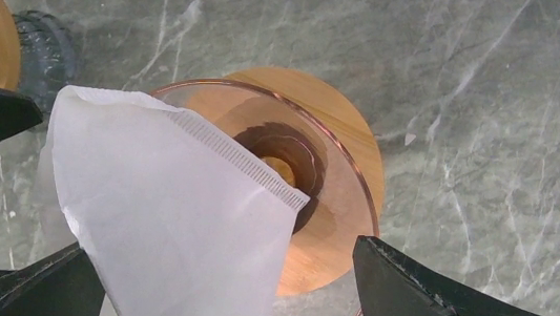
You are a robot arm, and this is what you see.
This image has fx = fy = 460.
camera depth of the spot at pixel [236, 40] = 381 millimetres
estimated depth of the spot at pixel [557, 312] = 339 millimetres
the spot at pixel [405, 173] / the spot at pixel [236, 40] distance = 173 millimetres
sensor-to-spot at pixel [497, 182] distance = 342 millimetres
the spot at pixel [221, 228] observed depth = 150 millimetres
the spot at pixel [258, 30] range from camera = 377 millimetres
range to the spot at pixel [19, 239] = 456 millimetres
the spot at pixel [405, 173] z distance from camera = 358 millimetres
